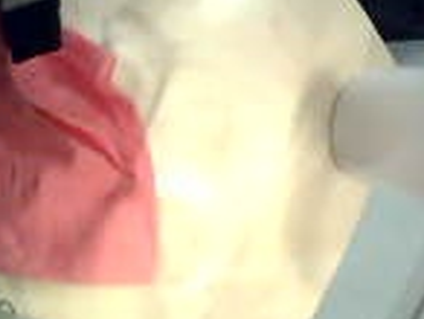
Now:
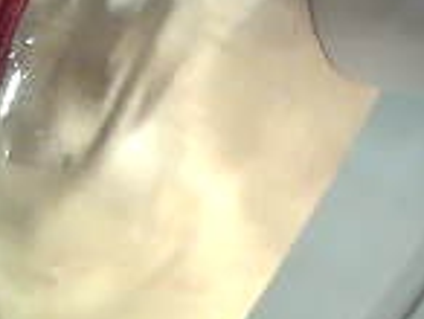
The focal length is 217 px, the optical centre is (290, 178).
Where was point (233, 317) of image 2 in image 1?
out of view
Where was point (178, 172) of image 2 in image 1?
[267, 268]
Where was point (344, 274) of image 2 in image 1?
[360, 287]
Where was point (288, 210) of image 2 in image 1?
[324, 265]
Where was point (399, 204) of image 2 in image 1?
[399, 224]
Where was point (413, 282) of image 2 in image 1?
[419, 287]
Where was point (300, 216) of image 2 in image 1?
[331, 266]
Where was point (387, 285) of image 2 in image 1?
[398, 292]
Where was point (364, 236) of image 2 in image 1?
[373, 254]
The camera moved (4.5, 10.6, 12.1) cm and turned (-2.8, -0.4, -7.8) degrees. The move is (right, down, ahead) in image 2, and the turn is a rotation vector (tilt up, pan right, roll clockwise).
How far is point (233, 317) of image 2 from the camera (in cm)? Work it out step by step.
In image 1: out of view, so can't triangulate
Estimated depth ≈ 27.7 cm
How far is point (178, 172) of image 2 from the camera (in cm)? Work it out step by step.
In image 1: (267, 268)
Lens distortion: too large to triangulate
Estimated depth ≈ 16.1 cm
